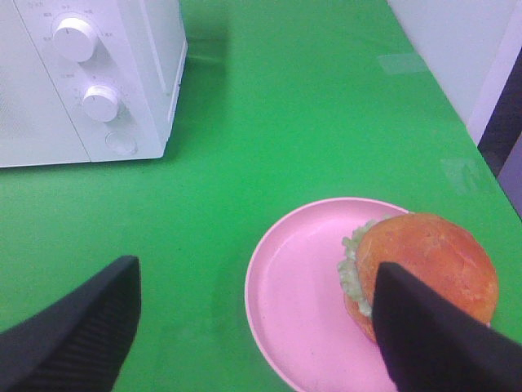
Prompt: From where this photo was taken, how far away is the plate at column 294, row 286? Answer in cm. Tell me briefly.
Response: It's 39.3 cm away.

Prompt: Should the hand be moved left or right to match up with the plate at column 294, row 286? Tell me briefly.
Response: Right.

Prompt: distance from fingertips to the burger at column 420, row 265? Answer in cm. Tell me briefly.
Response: The gap is 20.8 cm.

